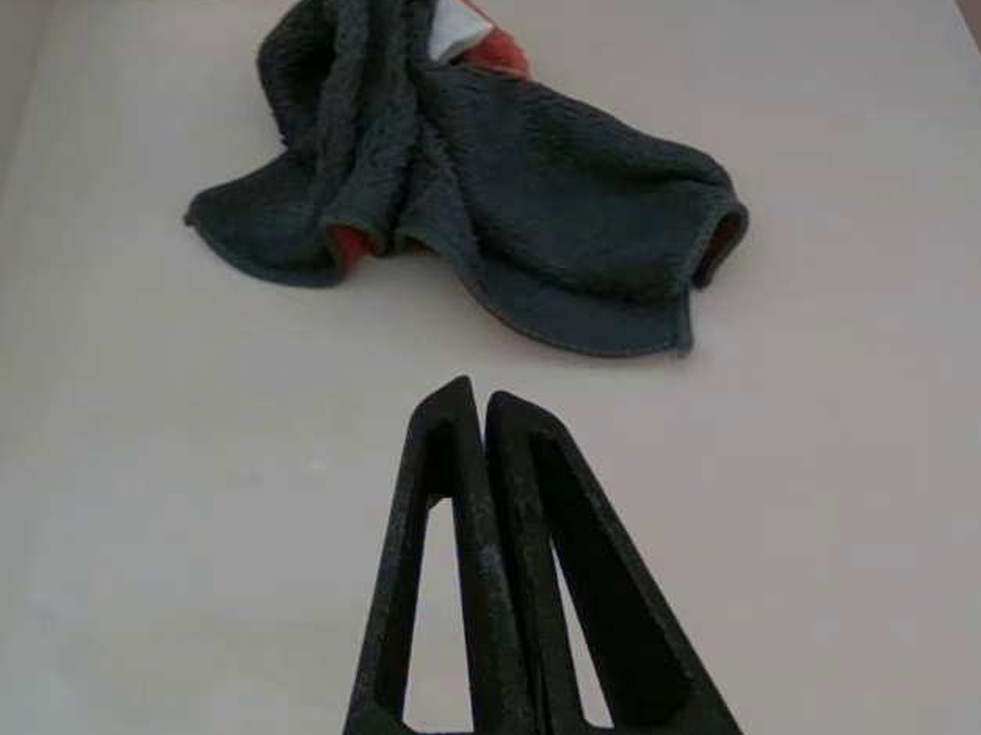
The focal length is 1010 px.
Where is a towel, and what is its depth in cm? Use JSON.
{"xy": [477, 165], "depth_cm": 32.1}
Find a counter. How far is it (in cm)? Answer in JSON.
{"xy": [289, 552], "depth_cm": 28.8}
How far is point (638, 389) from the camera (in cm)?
31.5
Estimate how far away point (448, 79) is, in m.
0.321
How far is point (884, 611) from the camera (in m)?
0.277
